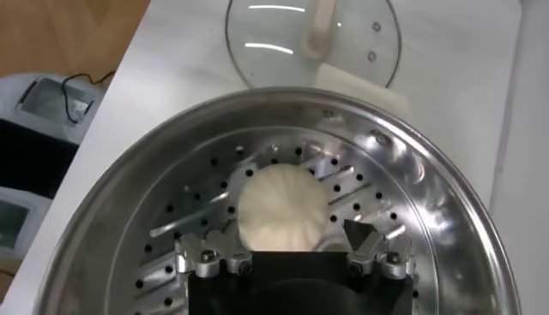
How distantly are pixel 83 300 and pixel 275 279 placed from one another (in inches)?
5.63

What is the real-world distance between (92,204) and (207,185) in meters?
0.091

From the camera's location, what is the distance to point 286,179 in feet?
0.733

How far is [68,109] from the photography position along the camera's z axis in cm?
93.5

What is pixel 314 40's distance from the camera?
391mm

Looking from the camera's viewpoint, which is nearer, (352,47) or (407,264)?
(407,264)

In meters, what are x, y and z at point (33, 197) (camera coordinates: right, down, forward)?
(-0.721, 0.114, 0.820)

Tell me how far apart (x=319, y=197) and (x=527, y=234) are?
1.320 ft

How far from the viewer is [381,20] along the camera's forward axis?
465mm

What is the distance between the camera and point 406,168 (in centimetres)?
22.0

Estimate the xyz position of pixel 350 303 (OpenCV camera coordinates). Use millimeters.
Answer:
(33, 65, 126)

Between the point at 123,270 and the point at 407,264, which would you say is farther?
the point at 123,270

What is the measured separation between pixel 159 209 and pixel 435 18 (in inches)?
20.66

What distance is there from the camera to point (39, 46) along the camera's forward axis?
1.118 m

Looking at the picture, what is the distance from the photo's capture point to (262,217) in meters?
0.215

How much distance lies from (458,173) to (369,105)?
0.255ft

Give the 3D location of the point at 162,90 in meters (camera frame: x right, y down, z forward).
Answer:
(-0.169, -0.100, 0.410)

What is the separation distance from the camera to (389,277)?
0.483 ft

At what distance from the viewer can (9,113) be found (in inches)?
33.37

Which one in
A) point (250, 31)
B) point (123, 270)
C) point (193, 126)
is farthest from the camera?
point (250, 31)

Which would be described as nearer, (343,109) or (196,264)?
(196,264)

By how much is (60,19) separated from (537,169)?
1590 millimetres

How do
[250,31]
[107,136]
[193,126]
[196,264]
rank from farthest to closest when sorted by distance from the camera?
[250,31], [107,136], [193,126], [196,264]
